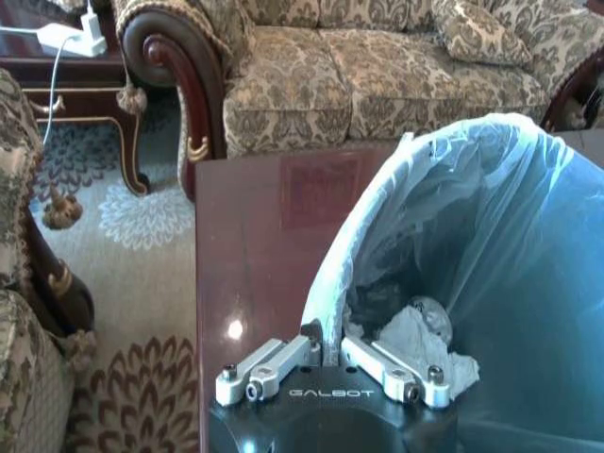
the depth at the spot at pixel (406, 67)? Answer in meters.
Around 1.406 meters.

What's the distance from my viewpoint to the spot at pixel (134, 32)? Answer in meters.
Around 0.988 meters.

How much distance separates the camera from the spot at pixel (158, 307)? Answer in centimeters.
Around 113.1 centimeters.

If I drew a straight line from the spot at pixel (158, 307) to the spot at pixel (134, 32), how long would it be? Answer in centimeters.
Around 71.2 centimeters.

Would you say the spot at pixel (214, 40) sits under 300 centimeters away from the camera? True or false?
True.

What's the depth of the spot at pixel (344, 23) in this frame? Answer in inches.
Around 64.5 inches.

